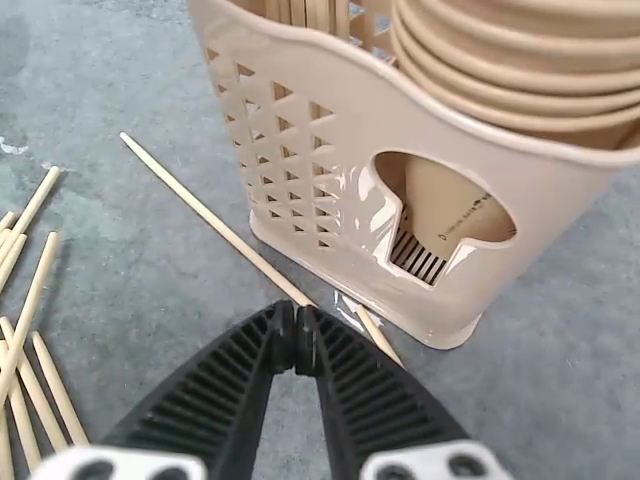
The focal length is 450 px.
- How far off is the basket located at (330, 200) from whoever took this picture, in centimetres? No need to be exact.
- Around 18 centimetres.
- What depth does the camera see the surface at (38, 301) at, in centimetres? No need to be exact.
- Around 25 centimetres.
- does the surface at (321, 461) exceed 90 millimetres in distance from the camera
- Yes.
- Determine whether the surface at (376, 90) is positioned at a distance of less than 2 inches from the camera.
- No.
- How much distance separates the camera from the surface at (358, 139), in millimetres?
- Around 140 millimetres.
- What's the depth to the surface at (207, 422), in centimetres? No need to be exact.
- Around 8 centimetres.
